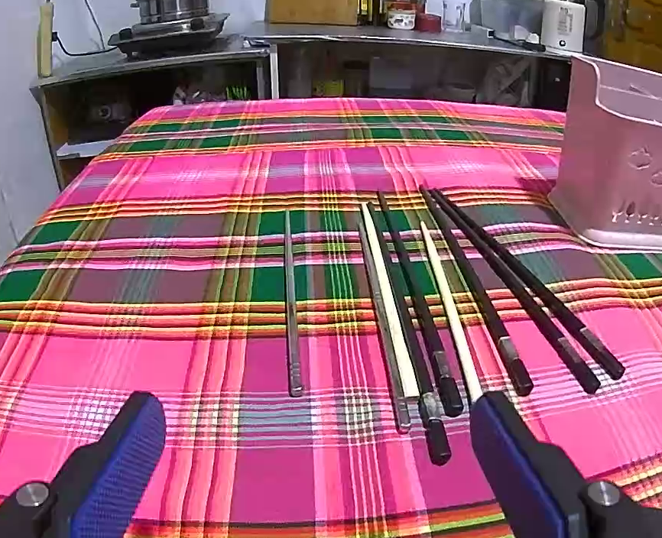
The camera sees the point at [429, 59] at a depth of 157.8cm.
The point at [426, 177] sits 43.2cm from the camera.
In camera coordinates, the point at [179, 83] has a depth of 133.7cm.
